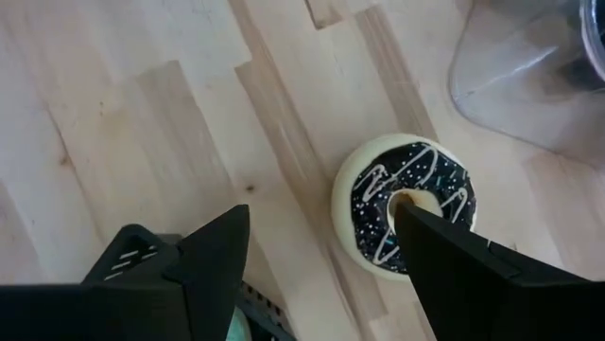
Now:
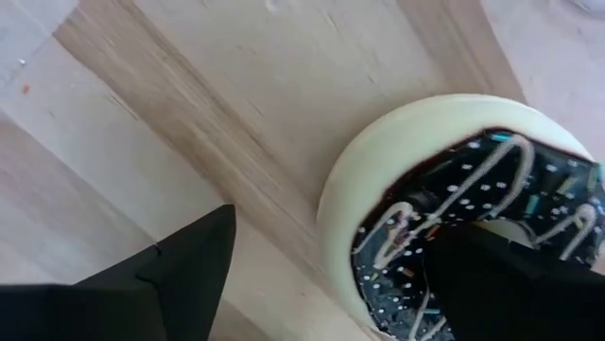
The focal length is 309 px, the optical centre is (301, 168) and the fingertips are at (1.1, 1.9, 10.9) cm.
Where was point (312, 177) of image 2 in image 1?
[334, 166]
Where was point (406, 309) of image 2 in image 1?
[375, 235]
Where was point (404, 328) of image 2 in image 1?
[372, 247]
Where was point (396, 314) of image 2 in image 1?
[369, 237]
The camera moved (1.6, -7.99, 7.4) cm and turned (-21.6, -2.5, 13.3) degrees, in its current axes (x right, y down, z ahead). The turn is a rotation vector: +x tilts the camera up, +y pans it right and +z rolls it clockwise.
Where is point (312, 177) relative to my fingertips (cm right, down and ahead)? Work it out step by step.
Same point in image 1: (334, 166)
Lens distortion: small
Without the rotation = (334, 166) rotated by (21.6, 2.5, -13.3) degrees = (335, 34)
Shift in y = 34 - 177 = -143 px
Pixels from centre = 34 - 168 = -134 px
Depth = (focal length * move down - pixels from centre * move ahead) / shift = (309 * (-7.99) - (-134) * 7.4) / (-143) = (-2468.91 - (-991.6)) / (-143) = -1477.31 / (-143) = 10.3 cm
Right of the camera = (x - centre x) * depth / focal length = (312 - 301) * 10.3 / 309 = 0.4 cm
Down from the camera = (y - centre y) * depth / focal length = (177 - 168) * 10.3 / 309 = 0.3 cm
From the fingertips = (right, down, depth) - fingertips = (0.4, 0.3, 10.3) - (1.1, 1.9, 10.9) = (-0.7, -1.6, -0.6) cm
Would the fingertips close on that exact spot? maybe
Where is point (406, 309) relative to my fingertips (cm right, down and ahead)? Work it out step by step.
Same point in image 1: (375, 235)
Lens distortion: small
Without the rotation = (375, 235) rotated by (21.6, 2.5, -13.3) degrees = (389, 97)
Shift in y = 97 - 309 = -212 px
Pixels from centre = 97 - 168 = -71 px
Depth = (focal length * move down - pixels from centre * move ahead) / shift = (309 * (-7.99) - (-71) * 7.4) / (-212) = (-2468.91 - (-525.4)) / (-212) = -1943.51 / (-212) = 9.2 cm
Right of the camera = (x - centre x) * depth / focal length = (406 - 301) * 9.2 / 309 = 3.1 cm
Down from the camera = (y - centre y) * depth / focal length = (309 - 168) * 9.2 / 309 = 4.2 cm
From the fingertips = (right, down, depth) - fingertips = (3.1, 4.2, 9.2) - (1.1, 1.9, 10.9) = (2.0, 2.3, -1.7) cm
Would the fingertips close on that exact spot? maybe
